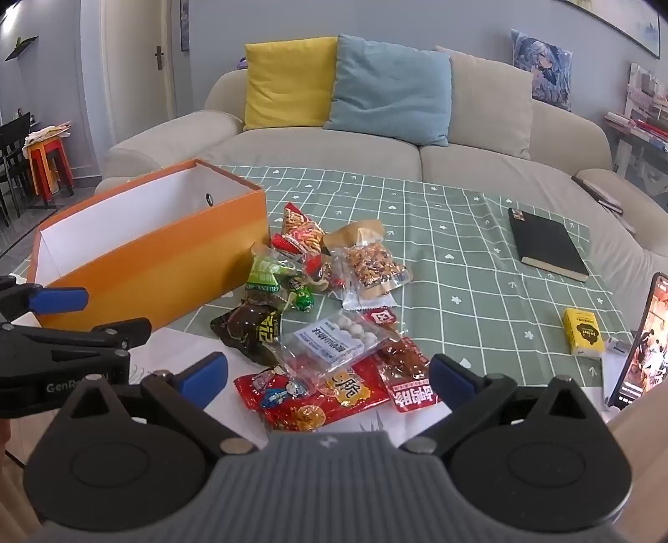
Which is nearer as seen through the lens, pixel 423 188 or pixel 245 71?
pixel 423 188

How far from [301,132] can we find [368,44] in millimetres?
441

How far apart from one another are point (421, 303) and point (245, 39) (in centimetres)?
156.1

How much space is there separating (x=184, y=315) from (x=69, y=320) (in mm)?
143

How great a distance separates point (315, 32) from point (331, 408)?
1512mm

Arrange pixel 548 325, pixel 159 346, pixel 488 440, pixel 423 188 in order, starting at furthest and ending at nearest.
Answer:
pixel 423 188 > pixel 548 325 > pixel 159 346 > pixel 488 440

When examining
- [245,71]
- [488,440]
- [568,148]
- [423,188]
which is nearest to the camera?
[488,440]

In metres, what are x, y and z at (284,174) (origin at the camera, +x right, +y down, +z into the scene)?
(-0.109, -0.254, 0.709)

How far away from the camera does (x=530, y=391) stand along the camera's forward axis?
0.250ft

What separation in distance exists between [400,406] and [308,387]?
80mm

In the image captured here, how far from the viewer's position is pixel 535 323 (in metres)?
0.338

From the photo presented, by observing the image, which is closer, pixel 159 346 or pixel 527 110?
pixel 159 346

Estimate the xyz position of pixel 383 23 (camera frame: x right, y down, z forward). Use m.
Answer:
(0.234, -1.138, 1.016)

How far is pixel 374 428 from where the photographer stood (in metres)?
0.246

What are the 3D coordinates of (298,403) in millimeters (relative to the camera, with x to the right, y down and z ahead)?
(-25, 97, 236)

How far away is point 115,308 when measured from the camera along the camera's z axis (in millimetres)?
267

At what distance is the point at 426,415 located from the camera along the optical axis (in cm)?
25.4

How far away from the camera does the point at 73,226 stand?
0.346 meters

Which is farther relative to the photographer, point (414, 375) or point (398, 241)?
point (398, 241)

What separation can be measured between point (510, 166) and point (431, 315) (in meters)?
0.742

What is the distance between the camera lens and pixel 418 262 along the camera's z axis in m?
0.430

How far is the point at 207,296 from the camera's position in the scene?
357 millimetres

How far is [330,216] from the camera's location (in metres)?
0.537
